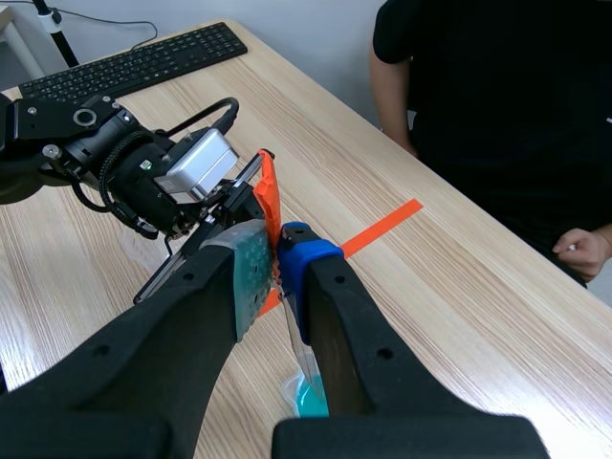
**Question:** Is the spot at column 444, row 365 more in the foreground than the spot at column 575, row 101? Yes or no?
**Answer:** Yes

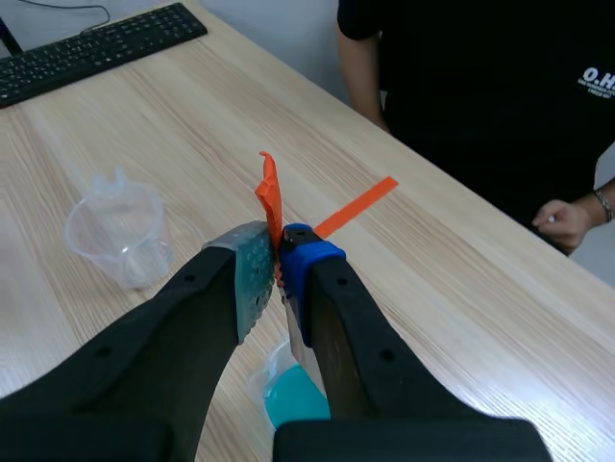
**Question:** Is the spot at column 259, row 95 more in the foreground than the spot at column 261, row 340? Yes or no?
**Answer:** No

